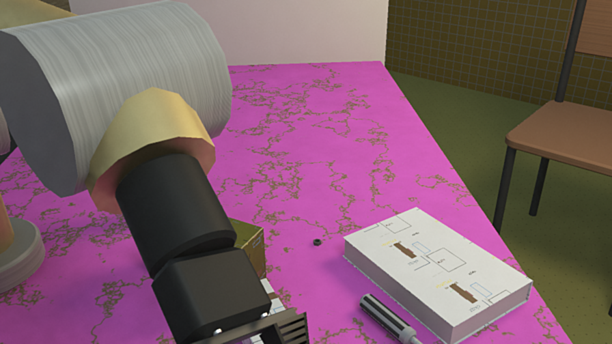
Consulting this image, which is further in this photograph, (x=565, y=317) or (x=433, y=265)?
(x=565, y=317)

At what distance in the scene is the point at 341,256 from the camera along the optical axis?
26.59 inches

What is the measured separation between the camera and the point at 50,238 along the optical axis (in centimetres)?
71.8

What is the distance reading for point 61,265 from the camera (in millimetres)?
666

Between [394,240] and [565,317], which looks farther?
[565,317]

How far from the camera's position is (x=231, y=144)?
972 mm

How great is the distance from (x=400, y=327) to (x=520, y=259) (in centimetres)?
139.4

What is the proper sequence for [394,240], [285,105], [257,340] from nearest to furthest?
[257,340] < [394,240] < [285,105]

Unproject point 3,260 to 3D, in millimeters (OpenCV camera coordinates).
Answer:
(-356, 104, 620)

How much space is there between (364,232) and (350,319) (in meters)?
0.127

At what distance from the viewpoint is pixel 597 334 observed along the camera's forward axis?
1479 millimetres

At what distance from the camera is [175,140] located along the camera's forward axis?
0.301 metres

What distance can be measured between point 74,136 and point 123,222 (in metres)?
0.493

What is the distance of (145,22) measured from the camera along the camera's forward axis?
32.7cm

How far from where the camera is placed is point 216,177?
2.833 feet

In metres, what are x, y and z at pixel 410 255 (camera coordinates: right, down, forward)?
(0.125, 0.100, 0.628)

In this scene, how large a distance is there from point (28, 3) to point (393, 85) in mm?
970
